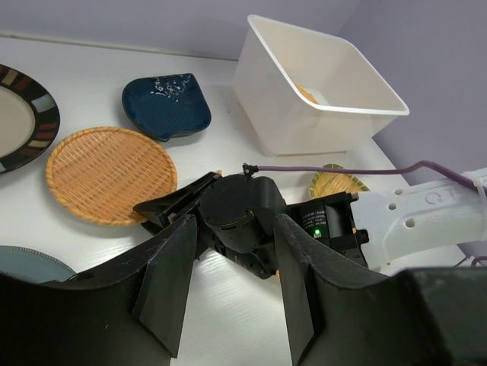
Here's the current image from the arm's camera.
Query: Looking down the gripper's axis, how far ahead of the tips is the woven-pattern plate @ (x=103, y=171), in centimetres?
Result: 21.2 cm
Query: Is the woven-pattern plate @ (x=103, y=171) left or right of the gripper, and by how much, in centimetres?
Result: 20.2 cm to the left
